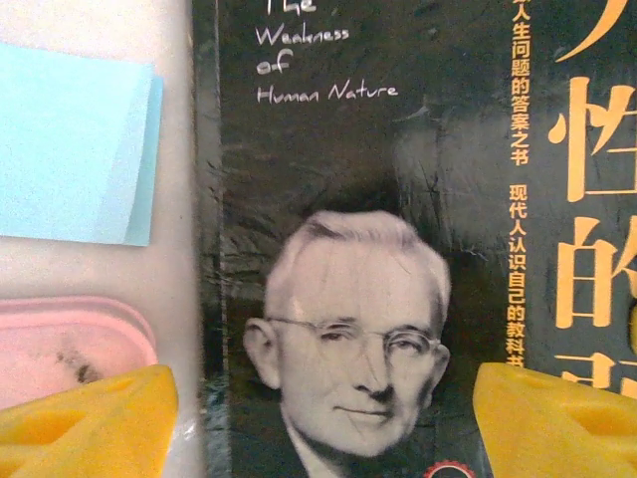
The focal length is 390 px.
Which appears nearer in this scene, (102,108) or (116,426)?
(116,426)

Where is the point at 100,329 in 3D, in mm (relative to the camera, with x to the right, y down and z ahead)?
(-60, 25, 107)

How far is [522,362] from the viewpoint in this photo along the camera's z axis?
0.099m

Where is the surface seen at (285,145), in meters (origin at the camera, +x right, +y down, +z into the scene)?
(-0.009, -0.025, 0.106)

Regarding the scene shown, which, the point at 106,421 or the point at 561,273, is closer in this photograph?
the point at 106,421

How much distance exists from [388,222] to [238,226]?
41 mm

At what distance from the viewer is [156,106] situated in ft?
0.395

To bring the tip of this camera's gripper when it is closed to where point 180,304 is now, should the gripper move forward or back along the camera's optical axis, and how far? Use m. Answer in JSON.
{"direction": "forward", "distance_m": 0.032}

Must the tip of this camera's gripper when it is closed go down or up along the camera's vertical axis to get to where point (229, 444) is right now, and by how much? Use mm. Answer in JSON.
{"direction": "down", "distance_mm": 27}

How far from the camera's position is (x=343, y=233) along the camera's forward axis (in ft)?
0.346

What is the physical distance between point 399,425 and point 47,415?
0.082 meters

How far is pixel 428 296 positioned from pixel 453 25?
0.070m

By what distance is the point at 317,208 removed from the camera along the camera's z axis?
10.6 centimetres

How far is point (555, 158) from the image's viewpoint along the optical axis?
9.6cm

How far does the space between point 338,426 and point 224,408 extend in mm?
34

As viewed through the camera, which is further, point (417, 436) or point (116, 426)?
point (417, 436)

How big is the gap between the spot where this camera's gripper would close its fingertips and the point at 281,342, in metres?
0.021

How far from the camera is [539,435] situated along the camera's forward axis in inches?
2.67

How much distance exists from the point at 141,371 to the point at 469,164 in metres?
0.092

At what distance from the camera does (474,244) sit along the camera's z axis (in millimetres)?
101

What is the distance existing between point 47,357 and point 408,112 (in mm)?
114

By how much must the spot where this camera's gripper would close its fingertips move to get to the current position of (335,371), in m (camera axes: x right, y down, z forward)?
(0.003, 0.002, 0.014)

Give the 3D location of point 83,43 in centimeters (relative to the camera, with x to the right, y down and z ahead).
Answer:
(-6.8, -5.7, 11.2)

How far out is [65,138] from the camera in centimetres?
11.1

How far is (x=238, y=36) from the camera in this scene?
0.107 meters
